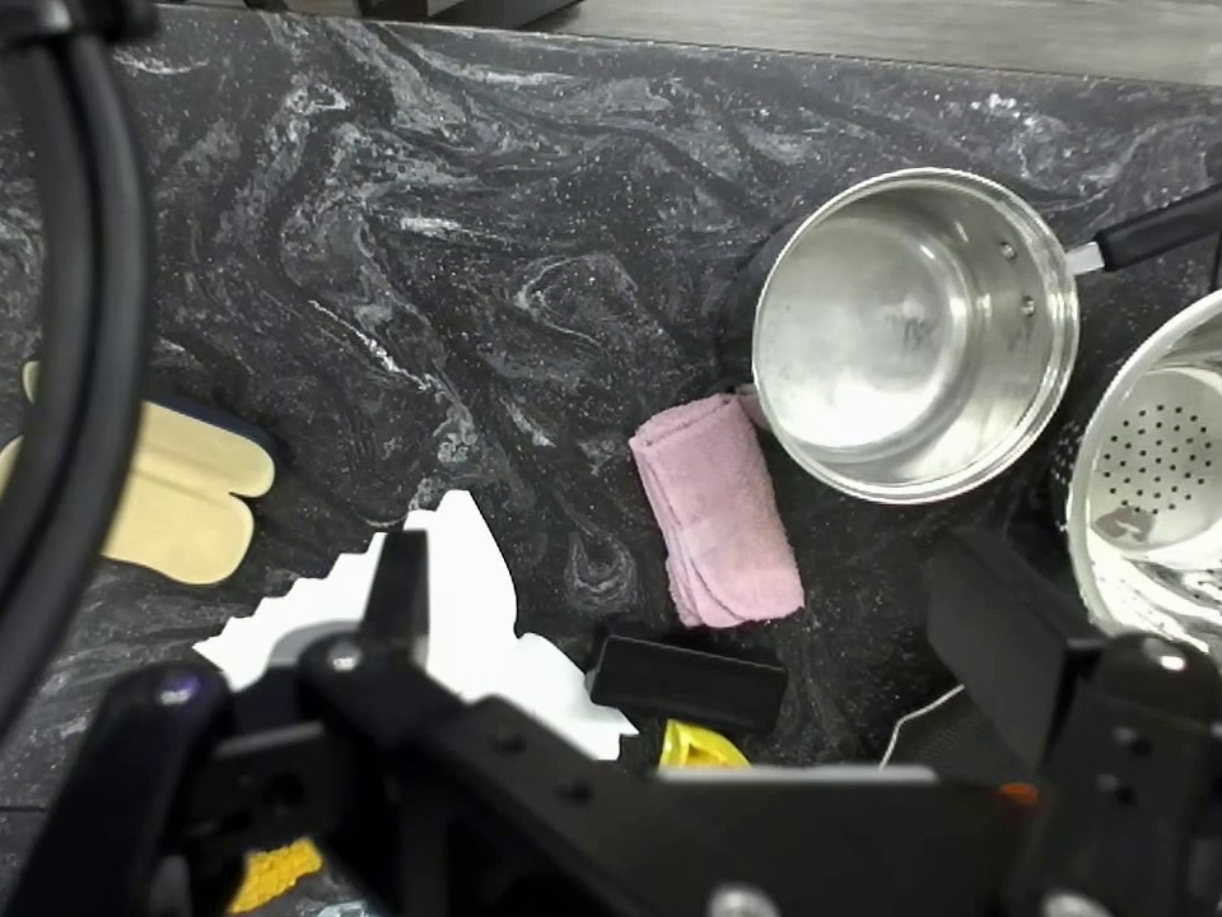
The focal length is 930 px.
Input: What's your best estimate of how long the pink cloth is, in mm? Roughly is fine. Reply in plain English.
Output: Roughly 144mm.
Input: I'm about to grab the pink cloth. How wide is it, in mm? Roughly is fine. Reply in plain English.
Output: That'd be about 72mm.
Input: Estimate depth: the pink cloth. [mm] Roughly is fine. Reply in plain English.
Output: 574mm from the camera.
